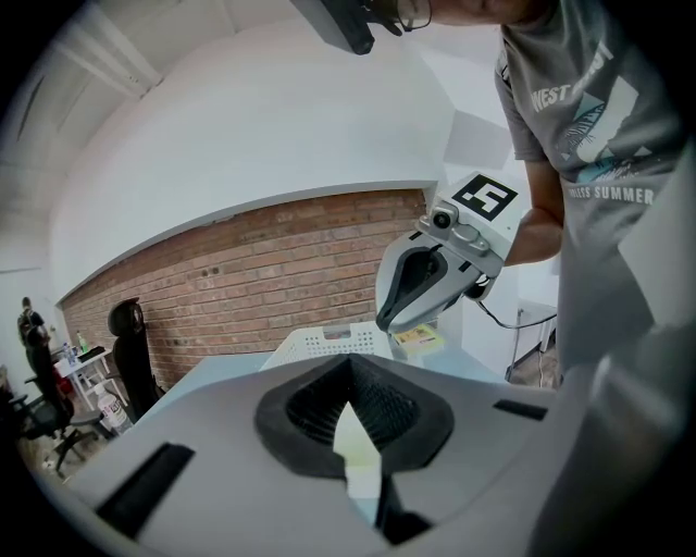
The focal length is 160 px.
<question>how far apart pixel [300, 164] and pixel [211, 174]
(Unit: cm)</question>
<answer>roughly 38.4 cm</answer>
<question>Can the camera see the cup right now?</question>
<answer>nope</answer>
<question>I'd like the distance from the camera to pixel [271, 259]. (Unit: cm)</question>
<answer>roughly 69.9 cm</answer>
